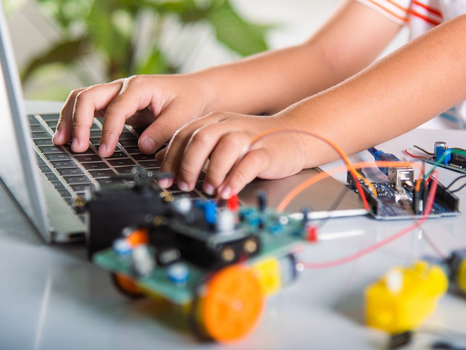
The camera sees the red wire @ (381, 242) at a depth of 40.9 cm.
The real-world distance between the laptop keyboard @ (88, 161) and the red wire @ (381, 242) is approximately 27.4 cm.
Along the camera's viewing axis, the laptop keyboard @ (88, 161) is 56.2 cm out.
When the orange wire @ (311, 134) and the spot at (394, 98) are compared by distance to the camera, the closer is the orange wire @ (311, 134).
Between the spot at (351, 209) and the spot at (105, 296), the greater distance from the camera belongs to the spot at (351, 209).
The distance from the orange wire @ (311, 134) to the spot at (55, 277) is 20.8 cm.
